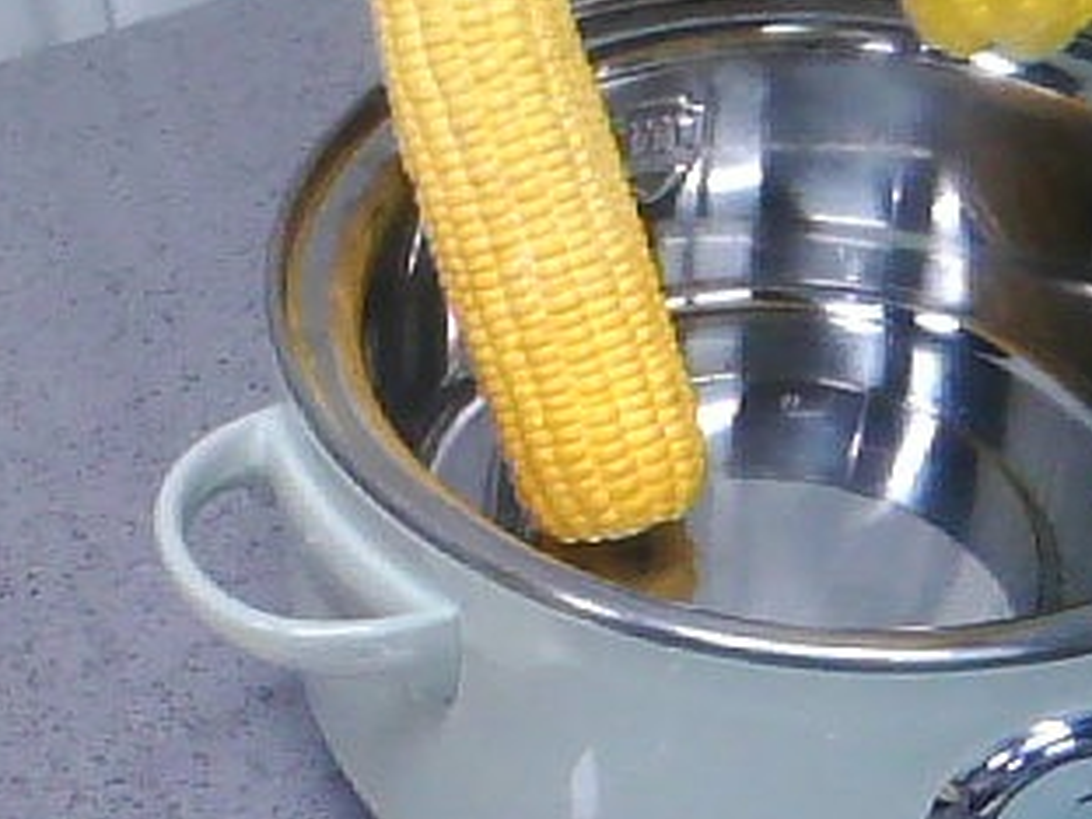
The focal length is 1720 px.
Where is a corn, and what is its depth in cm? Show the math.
Pixel: (512, 162)
Endpoints: (432, 238), (625, 175)
Apparent span = sqrt((625 - 432)^2 + (238 - 175)^2) = 203 px
Physical span ≈ 4.6 cm
Depth = focal length * physical span / apparent span = 1720 * 4.6 / 203 = 39.0 cm
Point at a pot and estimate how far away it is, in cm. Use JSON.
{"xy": [981, 677], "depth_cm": 29.1}
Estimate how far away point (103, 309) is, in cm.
55.9
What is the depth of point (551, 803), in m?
0.34
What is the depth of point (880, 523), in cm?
45.7
